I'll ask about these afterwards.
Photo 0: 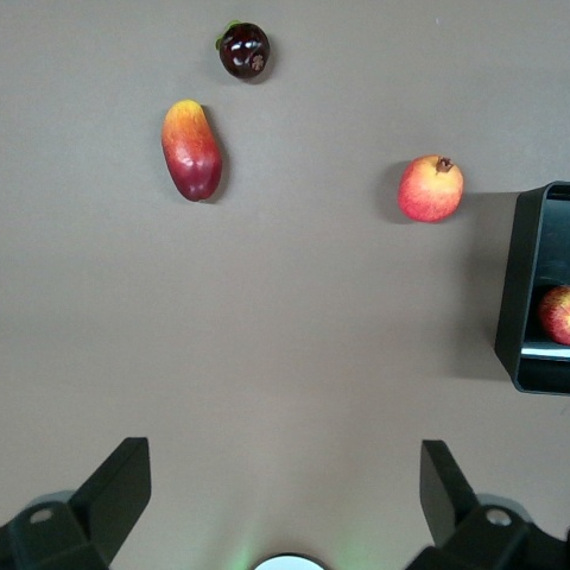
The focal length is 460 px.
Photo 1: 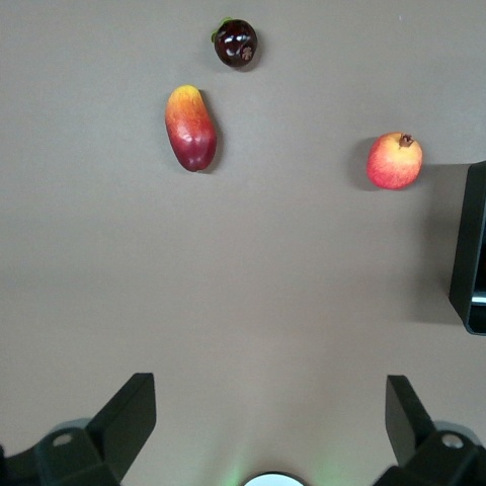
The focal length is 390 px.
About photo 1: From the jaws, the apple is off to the right as seen in the photo.
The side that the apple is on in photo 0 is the right.
